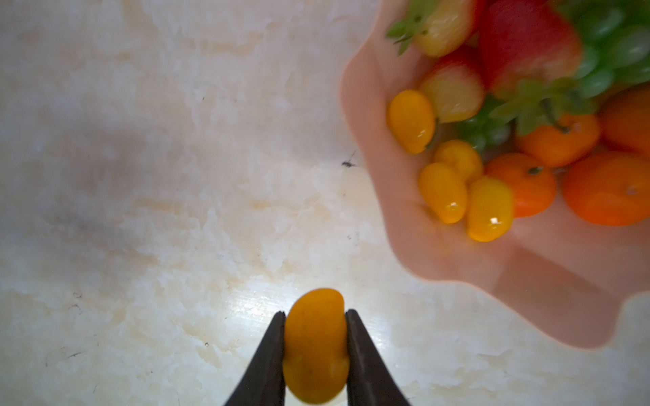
### Which way should the camera pan to bring the small yellow-orange tomato at 491,210 to the middle of the frame: left or right?
right

### To push the small yellow-orange tomato at 491,210 off the farther of the photo's left and right edges, which side of it do I poke, left or right?
right

### In pixel coordinates with the origin at the top-left and y increasing downward, which has the smaller y value: the yellow tomato at 411,114 or the small yellow-orange tomato at 491,210?
the yellow tomato

